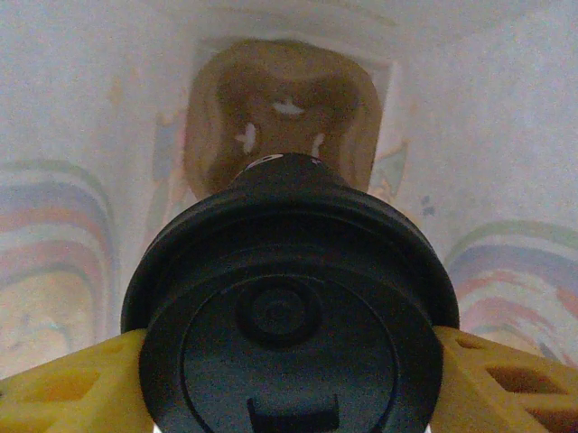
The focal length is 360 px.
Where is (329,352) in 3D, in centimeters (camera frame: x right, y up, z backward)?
(1.0, -2.9, -7.7)

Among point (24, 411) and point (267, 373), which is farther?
point (267, 373)

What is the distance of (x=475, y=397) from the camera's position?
0.07m

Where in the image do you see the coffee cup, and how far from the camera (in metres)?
(289, 334), 0.077 metres

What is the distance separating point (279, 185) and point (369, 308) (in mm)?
32

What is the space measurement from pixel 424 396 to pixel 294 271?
0.04 m

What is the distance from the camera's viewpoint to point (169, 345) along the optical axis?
0.07 metres

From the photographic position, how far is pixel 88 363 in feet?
0.24

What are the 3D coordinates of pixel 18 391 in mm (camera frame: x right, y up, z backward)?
(-48, -32, -64)

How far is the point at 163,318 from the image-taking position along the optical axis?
0.07 m

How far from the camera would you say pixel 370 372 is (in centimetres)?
7.8

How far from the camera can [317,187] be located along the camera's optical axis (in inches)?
3.04

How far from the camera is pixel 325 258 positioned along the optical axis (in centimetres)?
6.8

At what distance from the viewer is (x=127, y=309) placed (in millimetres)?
86

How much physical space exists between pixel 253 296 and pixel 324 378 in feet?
0.09

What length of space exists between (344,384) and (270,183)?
0.05m
